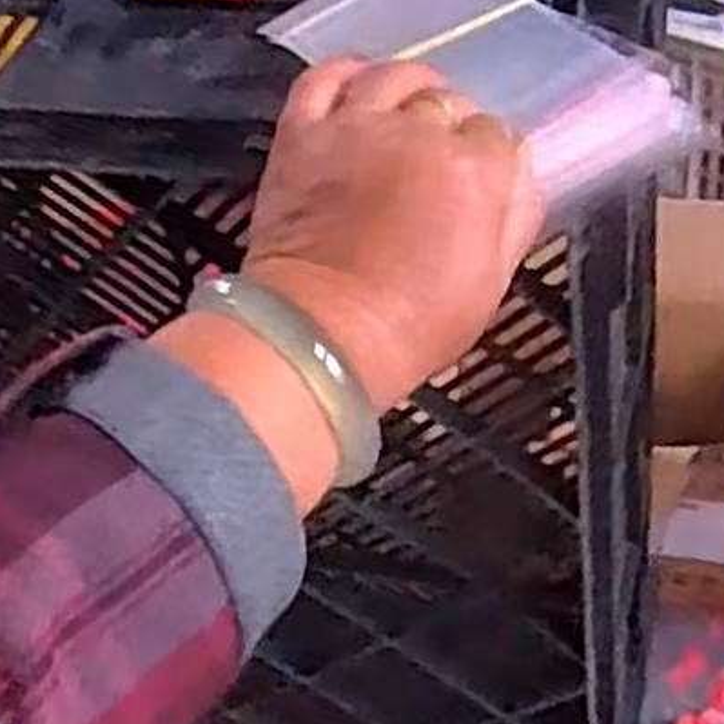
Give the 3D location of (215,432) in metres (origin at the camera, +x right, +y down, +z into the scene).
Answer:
(-0.038, 0.018, 0.334)

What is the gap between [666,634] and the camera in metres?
0.97

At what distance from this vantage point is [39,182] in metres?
0.56

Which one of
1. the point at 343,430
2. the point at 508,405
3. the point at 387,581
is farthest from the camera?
the point at 387,581

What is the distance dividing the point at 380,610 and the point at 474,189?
1.358 feet

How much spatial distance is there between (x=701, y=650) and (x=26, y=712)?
30.17 inches

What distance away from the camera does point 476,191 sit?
0.37 m

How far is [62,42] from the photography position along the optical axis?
1.885 ft

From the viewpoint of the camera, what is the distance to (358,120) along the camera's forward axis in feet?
1.26

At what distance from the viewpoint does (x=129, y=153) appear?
0.53 metres

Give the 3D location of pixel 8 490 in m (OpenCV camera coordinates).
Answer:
(-0.087, 0.031, 0.318)

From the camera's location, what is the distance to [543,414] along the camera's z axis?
22.53 inches

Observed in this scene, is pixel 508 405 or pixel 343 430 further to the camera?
pixel 508 405

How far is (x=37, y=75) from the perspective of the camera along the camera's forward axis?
21.81 inches

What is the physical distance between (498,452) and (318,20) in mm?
216

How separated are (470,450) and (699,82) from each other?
581 millimetres

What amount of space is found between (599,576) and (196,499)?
15.00 inches

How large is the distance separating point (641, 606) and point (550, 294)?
1.397 ft

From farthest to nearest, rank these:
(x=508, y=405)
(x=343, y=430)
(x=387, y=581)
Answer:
(x=387, y=581)
(x=508, y=405)
(x=343, y=430)

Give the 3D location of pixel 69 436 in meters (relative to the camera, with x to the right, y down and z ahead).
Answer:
(-0.076, 0.019, 0.332)

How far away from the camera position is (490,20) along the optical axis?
501 mm
